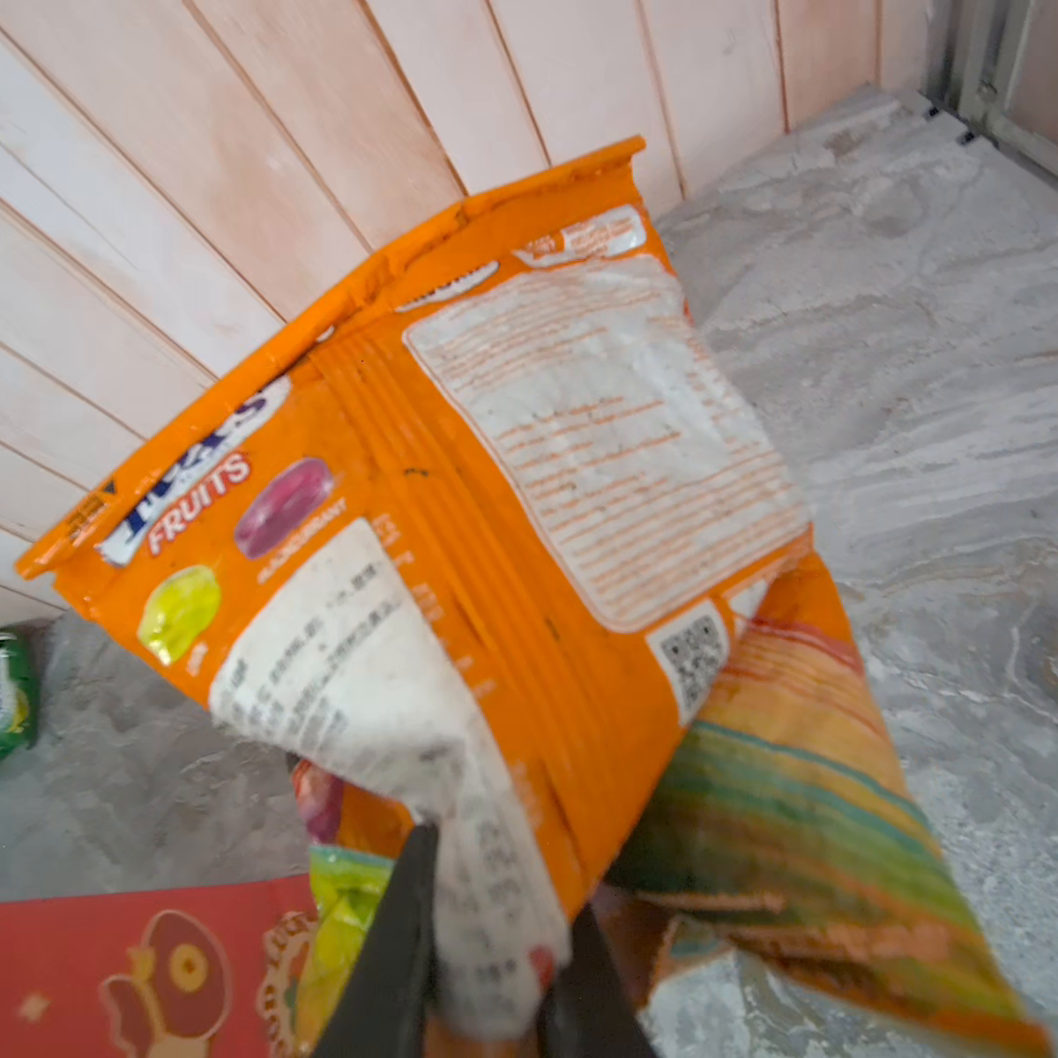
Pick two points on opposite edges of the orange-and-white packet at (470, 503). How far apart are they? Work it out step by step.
Actual size ≈ 10.0 cm
Opposite edges: (296, 320), (683, 727)
Size in the image = sqrt((683 - 296)^2 + (727 - 320)^2) = 562 px
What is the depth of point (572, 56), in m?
0.314
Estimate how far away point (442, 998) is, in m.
0.067
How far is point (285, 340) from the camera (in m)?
0.120
